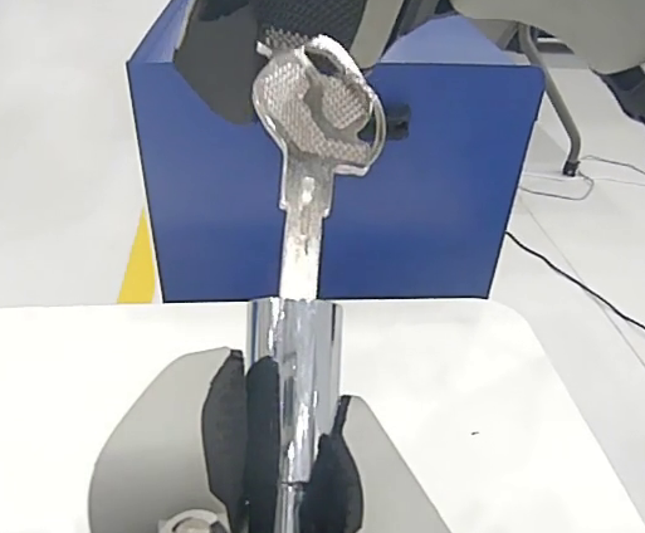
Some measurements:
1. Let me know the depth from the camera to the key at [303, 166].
Roughly 5.3 in.
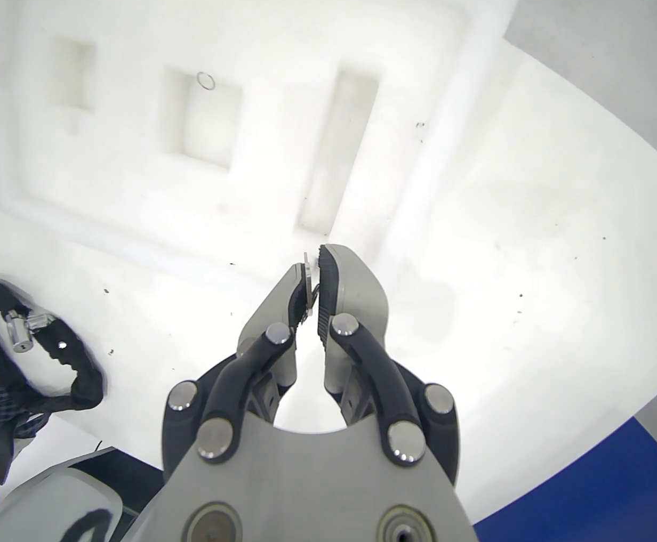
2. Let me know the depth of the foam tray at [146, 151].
Roughly 7.2 in.
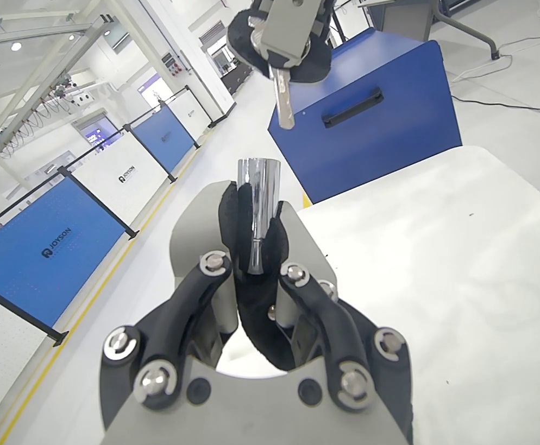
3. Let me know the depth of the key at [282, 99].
Roughly 5.2 in.
